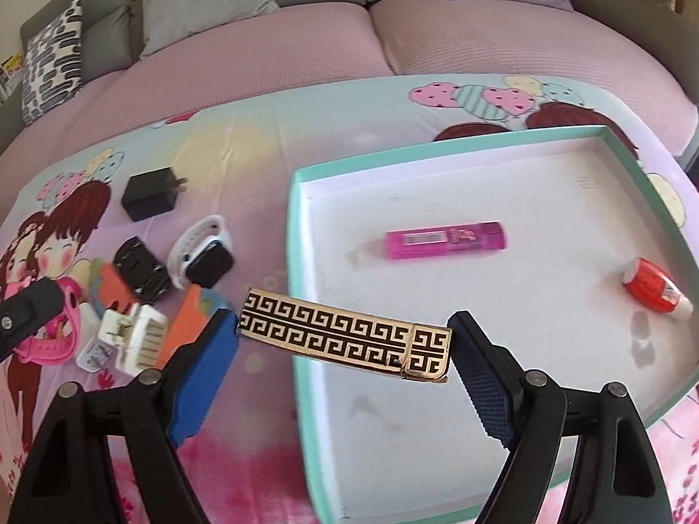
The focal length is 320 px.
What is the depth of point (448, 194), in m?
0.23
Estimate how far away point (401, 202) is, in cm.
22.8
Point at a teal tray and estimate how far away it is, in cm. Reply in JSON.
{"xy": [294, 255], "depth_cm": 18.7}
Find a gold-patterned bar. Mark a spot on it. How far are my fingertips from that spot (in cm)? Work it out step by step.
Where the fingertips would meet: pixel (342, 314), depth ≈ 12.9 cm
Gold-patterned bar: pixel (344, 336), depth ≈ 10.5 cm
Forward = object depth - fingertip depth = 10.5 - 12.9 = -2.4 cm
Right of the fingertips ≈ 0.1 cm
Down from the fingertips ≈ 0.1 cm
Total distance = √(forward² + right² + down²) = √((-2.4)² + 0.1² + 0.1²) = 2.4 cm
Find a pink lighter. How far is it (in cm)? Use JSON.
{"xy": [447, 241], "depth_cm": 19.1}
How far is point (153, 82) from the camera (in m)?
0.51
